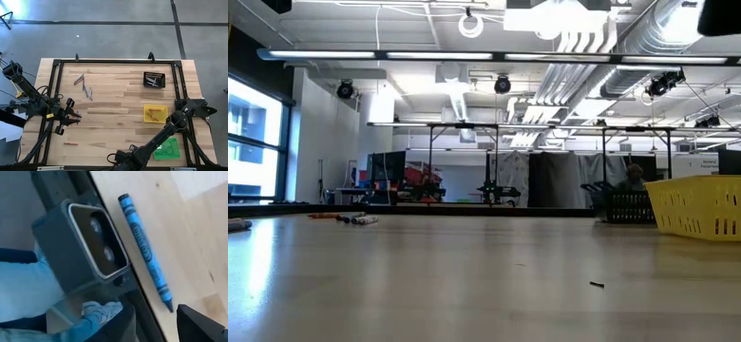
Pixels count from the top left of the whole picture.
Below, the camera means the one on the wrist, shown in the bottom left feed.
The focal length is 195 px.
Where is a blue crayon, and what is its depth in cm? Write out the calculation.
Position in the image: (146, 260)
Edge pixels: (122, 194), (172, 311)
Apparent span = sqrt((172 - 122)^2 + (311 - 194)^2) = 127 px
Actual span: about 9.3 cm
Depth = focal length * actual span / apparent span = 195 * 9.3 / 127 = 14.3 cm
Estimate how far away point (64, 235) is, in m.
0.099
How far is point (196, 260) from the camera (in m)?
0.141
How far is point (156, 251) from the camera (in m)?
0.145
